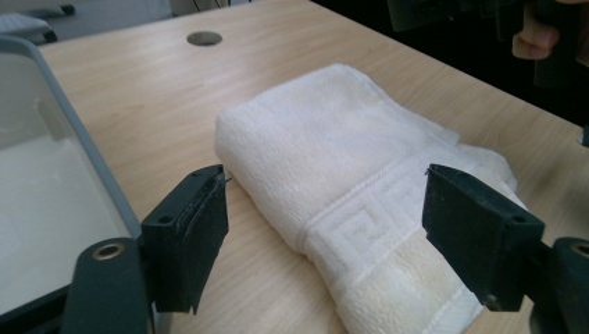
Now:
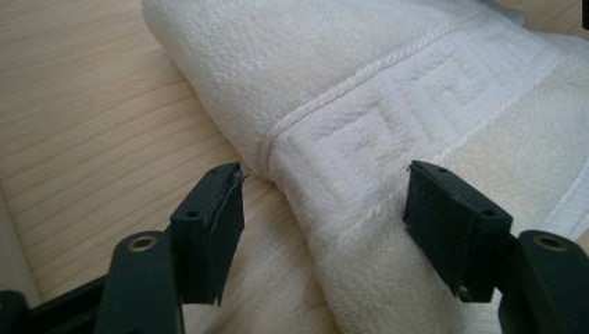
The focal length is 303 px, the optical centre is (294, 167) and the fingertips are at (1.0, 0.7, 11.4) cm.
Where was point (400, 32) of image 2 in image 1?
[375, 163]
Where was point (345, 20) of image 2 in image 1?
[342, 157]
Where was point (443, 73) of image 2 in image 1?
[403, 185]
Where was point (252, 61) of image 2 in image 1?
[291, 186]
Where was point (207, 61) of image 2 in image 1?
[263, 185]
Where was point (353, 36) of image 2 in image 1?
[348, 169]
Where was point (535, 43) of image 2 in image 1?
[461, 159]
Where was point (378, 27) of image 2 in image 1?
[362, 160]
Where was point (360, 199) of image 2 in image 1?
[359, 264]
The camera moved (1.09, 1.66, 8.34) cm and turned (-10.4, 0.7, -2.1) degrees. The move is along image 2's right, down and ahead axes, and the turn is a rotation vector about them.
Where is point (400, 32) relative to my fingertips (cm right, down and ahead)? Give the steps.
Same point in image 1: (375, 163)
Lens distortion: small
With the camera's turn undone = (375, 163) rotated by (10.4, -0.7, 2.1) degrees = (374, 110)
Shift in y = 110 - 32 = 78 px
Pixels from centre = 110 - 167 = -57 px
Depth = (focal length * move down - pixels from centre * move ahead) / shift = (303 * 1.66 - (-57) * 8.34) / 78 = (502.98 - (-475.38)) / 78 = 978.36 / 78 = 12.5 cm
Right of the camera = (x - centre x) * depth / focal length = (400 - 294) * 12.5 / 303 = 4.4 cm
Down from the camera = (y - centre y) * depth / focal length = (32 - 167) * 12.5 / 303 = -5.6 cm
From the fingertips = (right, down, depth) - fingertips = (4.4, -5.6, 12.5) - (1.0, 0.7, 11.4) = (3.4, -6.3, 1.1) cm
Between the fingers? no
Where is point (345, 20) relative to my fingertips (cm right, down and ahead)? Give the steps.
Same point in image 1: (342, 157)
Lens distortion: small
With the camera's turn undone = (342, 157) rotated by (10.4, -0.7, 2.1) degrees = (341, 103)
Shift in y = 103 - 20 = 83 px
Pixels from centre = 103 - 167 = -64 px
Depth = (focal length * move down - pixels from centre * move ahead) / shift = (303 * 1.66 - (-64) * 8.34) / 83 = (502.98 - (-533.76)) / 83 = 1036.74 / 83 = 12.5 cm
Right of the camera = (x - centre x) * depth / focal length = (345 - 294) * 12.5 / 303 = 2.1 cm
Down from the camera = (y - centre y) * depth / focal length = (20 - 167) * 12.5 / 303 = -6.1 cm
From the fingertips = (right, down, depth) - fingertips = (2.1, -6.1, 12.5) - (1.0, 0.7, 11.4) = (1.1, -6.8, 1.1) cm
Between the fingers? no
